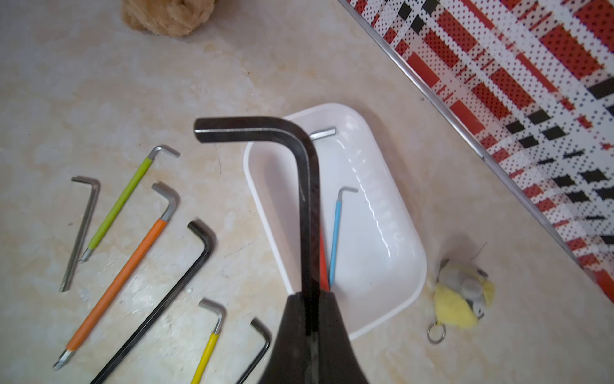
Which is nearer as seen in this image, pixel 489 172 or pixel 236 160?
pixel 236 160

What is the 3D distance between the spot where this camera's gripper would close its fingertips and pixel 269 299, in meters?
0.215

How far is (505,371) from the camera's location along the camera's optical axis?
1.036ft

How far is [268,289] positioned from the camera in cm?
28.8

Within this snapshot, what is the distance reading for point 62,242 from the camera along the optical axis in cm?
26.9

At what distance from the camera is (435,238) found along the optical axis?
338 mm

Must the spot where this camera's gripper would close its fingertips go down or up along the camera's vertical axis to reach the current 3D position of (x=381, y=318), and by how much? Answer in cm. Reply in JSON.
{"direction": "down", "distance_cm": 8.4}

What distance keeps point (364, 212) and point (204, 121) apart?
28.3 centimetres

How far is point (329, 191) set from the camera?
32.5cm

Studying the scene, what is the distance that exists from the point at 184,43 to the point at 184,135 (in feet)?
0.477

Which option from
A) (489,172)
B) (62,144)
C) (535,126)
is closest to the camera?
(62,144)

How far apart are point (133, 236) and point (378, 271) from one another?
1.105 ft

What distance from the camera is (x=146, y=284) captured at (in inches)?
10.71

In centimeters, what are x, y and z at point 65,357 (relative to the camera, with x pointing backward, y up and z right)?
(-24.6, -17.8, -27.7)

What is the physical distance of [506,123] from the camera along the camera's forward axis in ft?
1.166

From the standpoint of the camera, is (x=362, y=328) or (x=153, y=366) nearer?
(x=362, y=328)

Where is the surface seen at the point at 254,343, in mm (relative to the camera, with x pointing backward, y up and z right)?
(-275, -183, -67)

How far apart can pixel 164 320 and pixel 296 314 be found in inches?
10.85

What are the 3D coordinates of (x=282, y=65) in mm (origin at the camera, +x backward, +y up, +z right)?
(-358, 193, -40)

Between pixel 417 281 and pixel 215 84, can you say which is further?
pixel 215 84

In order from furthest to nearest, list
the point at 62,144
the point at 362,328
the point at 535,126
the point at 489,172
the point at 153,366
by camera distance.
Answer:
the point at 489,172, the point at 535,126, the point at 62,144, the point at 153,366, the point at 362,328

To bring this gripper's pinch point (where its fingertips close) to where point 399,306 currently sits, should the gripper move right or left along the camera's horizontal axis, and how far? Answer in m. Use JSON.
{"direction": "right", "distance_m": 0.106}

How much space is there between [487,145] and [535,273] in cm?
21.5

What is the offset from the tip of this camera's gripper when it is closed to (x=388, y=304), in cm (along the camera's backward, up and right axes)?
(-16.5, -7.8, 9.8)

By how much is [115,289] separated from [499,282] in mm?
547

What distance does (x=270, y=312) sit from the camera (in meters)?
0.284

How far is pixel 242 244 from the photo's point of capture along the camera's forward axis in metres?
0.295
